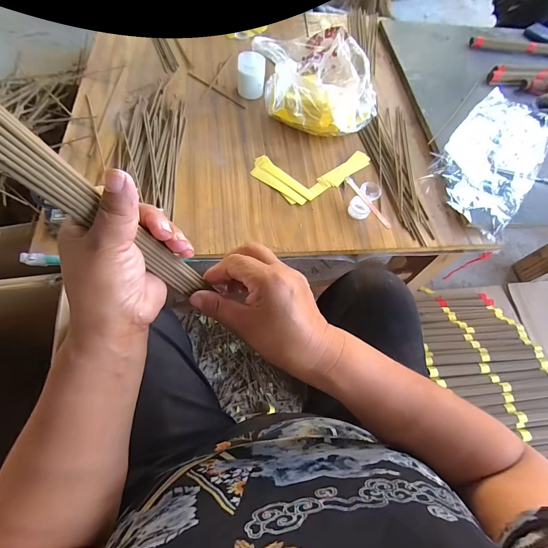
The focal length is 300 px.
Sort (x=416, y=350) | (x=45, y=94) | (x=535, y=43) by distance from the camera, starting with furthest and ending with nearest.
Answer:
(x=535, y=43) → (x=45, y=94) → (x=416, y=350)

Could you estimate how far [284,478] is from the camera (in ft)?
0.654

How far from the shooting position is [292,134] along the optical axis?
0.601 m

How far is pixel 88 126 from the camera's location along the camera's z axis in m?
0.543

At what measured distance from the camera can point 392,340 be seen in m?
0.412

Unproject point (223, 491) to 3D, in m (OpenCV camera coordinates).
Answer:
(-0.032, 0.140, 0.191)

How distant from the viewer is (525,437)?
630 mm

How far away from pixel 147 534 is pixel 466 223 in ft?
1.932

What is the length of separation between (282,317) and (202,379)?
298mm

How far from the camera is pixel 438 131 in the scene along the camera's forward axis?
1.995 ft

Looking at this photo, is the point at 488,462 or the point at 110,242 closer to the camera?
the point at 110,242

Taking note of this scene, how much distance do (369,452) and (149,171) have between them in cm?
50.6

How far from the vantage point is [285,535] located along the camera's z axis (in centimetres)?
15.8

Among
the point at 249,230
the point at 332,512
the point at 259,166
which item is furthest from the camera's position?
the point at 259,166

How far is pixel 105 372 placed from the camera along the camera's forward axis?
20.6cm

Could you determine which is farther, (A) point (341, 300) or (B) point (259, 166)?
(B) point (259, 166)

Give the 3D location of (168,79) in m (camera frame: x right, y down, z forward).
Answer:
(-0.223, -0.410, 0.625)

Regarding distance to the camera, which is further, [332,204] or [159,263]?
[332,204]

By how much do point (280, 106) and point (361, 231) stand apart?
0.295m

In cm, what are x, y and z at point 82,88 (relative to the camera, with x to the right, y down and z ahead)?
(-37.6, -36.6, 58.3)

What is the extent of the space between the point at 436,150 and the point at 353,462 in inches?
23.46

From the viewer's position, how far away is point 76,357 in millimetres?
195

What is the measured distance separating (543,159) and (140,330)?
793 millimetres
